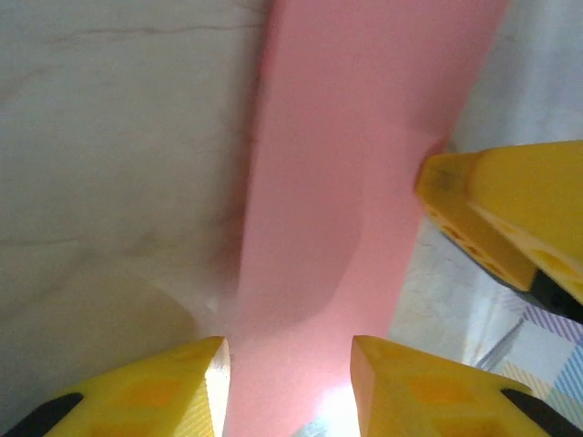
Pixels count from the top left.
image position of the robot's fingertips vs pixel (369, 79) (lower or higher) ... lower
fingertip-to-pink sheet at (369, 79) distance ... 7 centimetres
